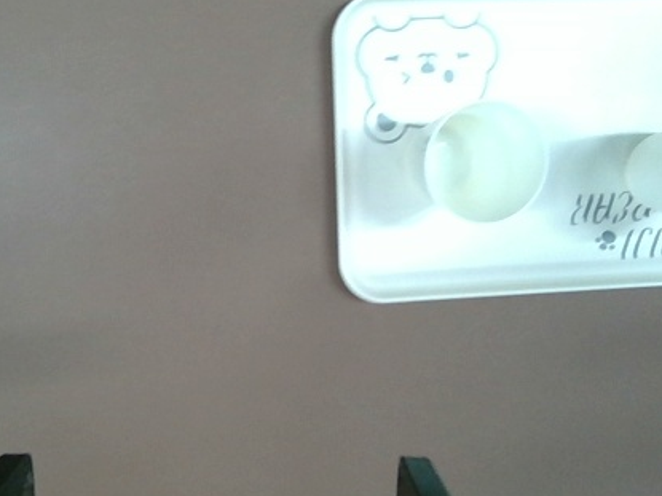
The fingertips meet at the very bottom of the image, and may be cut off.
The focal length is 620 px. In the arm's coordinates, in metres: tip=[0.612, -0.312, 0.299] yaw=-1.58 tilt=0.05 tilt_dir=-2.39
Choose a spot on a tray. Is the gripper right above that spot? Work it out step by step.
Tray: at (611, 64)
Where the gripper would land: (225, 287)
Error right in the image ~ 0.286 m
Error up in the image ~ 0.158 m
Image right, in the arm's axes = (cos(yaw), sin(yaw)) = (cos(-1.58), sin(-1.58)) = (-0.009, -1.000)
Image up, in the arm's axes = (-sin(yaw), cos(yaw)) = (1.000, -0.009)
Move = error right * image right + error up * image up = 0.286 * (-0.009, -1.000) + 0.158 * (1.000, -0.009) = (0.155, -0.287) m
Goal = tip + move = (0.612, -0.312) + (0.155, -0.287) = (0.767, -0.599) m
Length of the move = sqrt(0.155**2 + (-0.287)**2) = 0.326 m
Lined up (within 0.02 m)? 0.326 >= 0.02, so no
